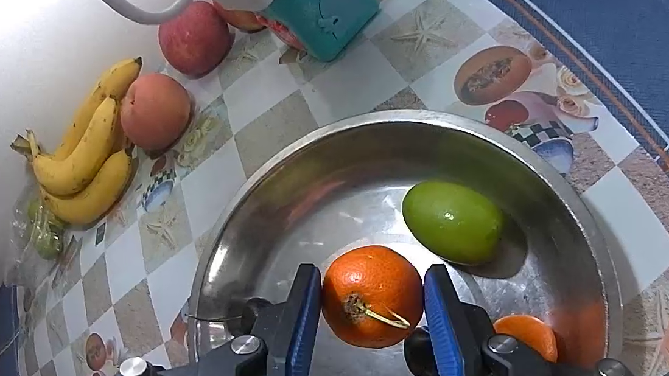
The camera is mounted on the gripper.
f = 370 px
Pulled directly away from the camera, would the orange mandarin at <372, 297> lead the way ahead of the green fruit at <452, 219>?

No

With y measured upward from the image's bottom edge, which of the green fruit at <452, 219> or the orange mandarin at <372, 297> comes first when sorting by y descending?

The green fruit

